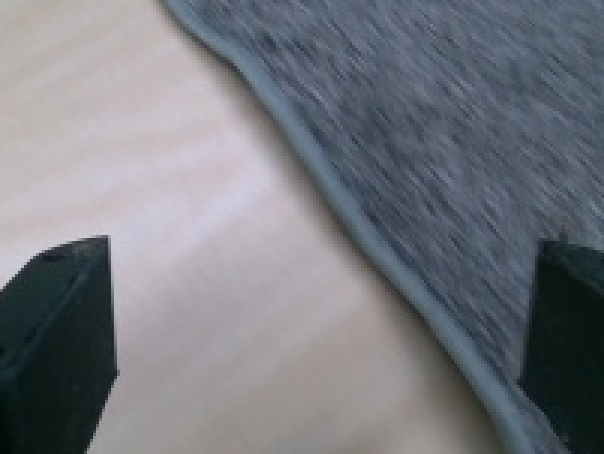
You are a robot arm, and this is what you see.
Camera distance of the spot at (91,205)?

Roughly 17.0cm.

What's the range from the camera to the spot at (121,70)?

Roughly 19.1cm.

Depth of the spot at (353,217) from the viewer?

Roughly 17.3cm.

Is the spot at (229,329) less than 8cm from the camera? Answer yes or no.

No.

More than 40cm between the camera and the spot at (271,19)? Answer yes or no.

No.

